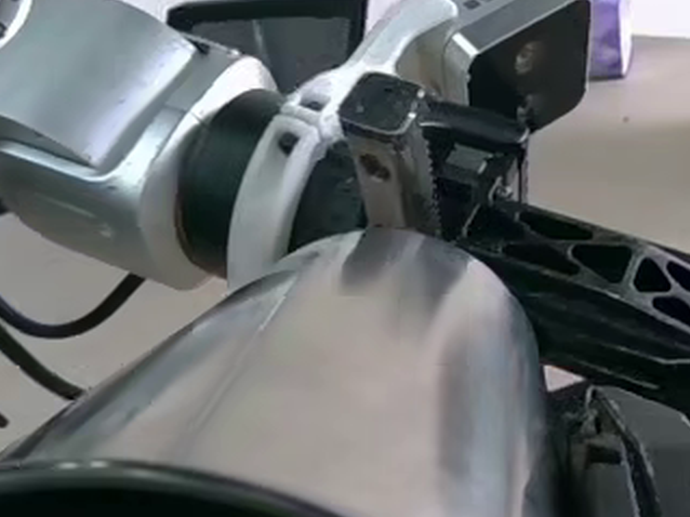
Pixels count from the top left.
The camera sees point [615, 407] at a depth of 7.8 centimeters.
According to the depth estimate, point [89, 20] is 20.1 centimeters from the camera.
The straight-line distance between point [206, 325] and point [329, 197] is 9.6 centimeters.
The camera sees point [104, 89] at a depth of 19.2 centimeters.
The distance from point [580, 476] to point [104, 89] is 15.2 centimeters.
